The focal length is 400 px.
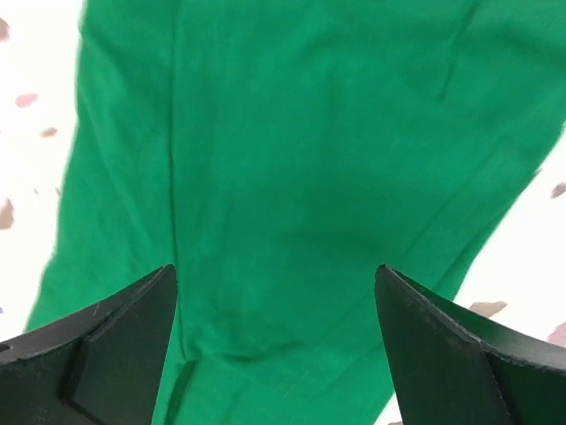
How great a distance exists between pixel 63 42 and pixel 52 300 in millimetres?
147

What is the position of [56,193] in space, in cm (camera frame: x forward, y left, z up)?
(22.6, 12.8, 1.1)

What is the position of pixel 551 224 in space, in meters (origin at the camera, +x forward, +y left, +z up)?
(0.195, -0.130, -0.006)

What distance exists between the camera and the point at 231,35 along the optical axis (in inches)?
7.49

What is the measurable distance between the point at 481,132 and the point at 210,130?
0.424ft

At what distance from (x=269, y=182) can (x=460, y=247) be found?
101 millimetres

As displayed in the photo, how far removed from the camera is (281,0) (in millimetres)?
185

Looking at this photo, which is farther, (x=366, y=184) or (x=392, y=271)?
(x=366, y=184)

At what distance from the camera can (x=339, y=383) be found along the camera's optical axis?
22.4 centimetres

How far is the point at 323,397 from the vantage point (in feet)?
0.746

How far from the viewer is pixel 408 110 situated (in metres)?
0.190

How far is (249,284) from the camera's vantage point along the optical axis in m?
0.218

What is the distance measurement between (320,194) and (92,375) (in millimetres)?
143

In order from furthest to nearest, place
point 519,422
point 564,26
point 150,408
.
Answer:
1. point 564,26
2. point 150,408
3. point 519,422

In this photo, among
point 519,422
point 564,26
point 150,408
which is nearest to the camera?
point 519,422

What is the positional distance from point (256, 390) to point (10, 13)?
24.3 cm

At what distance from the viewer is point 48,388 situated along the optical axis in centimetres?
6.5

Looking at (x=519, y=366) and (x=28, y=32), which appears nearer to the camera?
(x=519, y=366)

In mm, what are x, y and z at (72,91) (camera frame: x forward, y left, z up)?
(212, 111, 64)

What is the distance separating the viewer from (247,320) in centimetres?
22.2

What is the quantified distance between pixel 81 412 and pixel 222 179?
14.4 cm

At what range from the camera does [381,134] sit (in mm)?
194

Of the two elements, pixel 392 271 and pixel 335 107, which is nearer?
pixel 392 271
